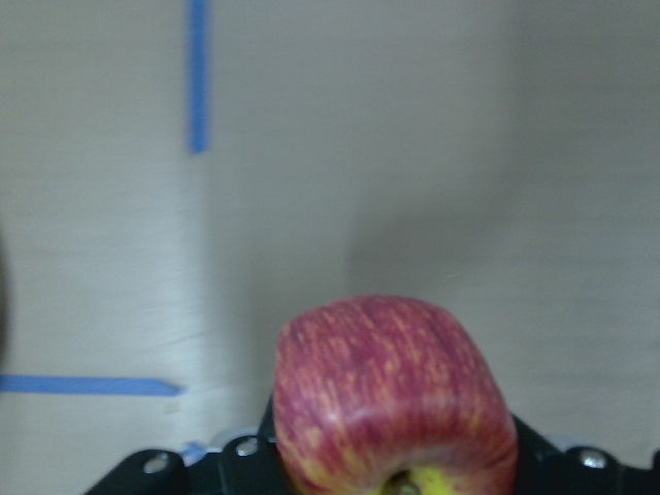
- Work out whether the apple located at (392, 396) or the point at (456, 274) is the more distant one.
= point at (456, 274)
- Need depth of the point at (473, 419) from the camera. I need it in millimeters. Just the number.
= 111
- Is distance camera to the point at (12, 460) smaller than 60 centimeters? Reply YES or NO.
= YES
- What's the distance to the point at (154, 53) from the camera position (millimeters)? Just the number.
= 220
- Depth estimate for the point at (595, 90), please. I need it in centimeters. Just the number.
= 21.4
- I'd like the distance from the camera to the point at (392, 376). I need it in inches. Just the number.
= 4.3
